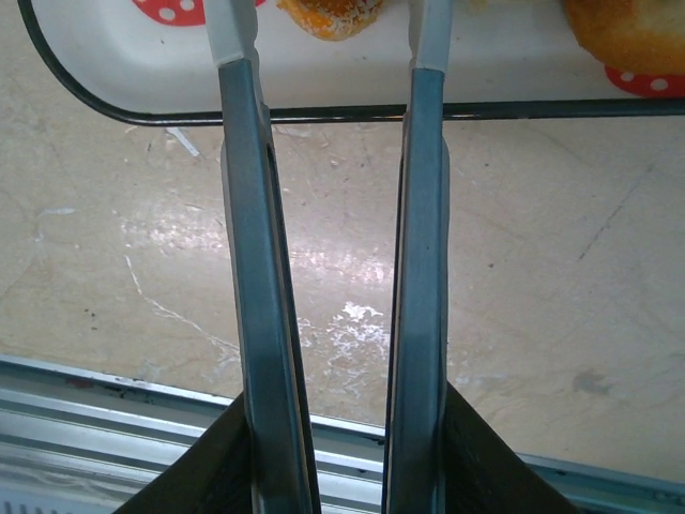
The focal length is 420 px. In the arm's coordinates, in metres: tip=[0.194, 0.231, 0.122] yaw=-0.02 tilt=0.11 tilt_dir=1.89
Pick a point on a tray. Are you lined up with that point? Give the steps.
Tray: pixel (139, 64)
Spot straight below the gripper: (358, 233)
Gap right in the picture ~ -0.092 m
Gap up in the picture ~ 0.077 m
Picture right, in the arm's axes = (cos(yaw), sin(yaw)) = (cos(-0.02), sin(-0.02)) = (1.000, -0.020)
Picture up, in the arm's axes = (-sin(yaw), cos(yaw)) = (0.020, 1.000)
Move = gap right * picture right + gap up * picture up = -0.092 * (1.000, -0.020) + 0.077 * (0.020, 1.000) = (-0.090, 0.079) m
Goal = tip + move = (0.194, 0.231) + (-0.090, 0.079) = (0.104, 0.310) m
Distance to move = sqrt((-0.090)**2 + 0.079**2) = 0.120 m
Lined up (within 0.02 m)? 0.120 >= 0.02, so no
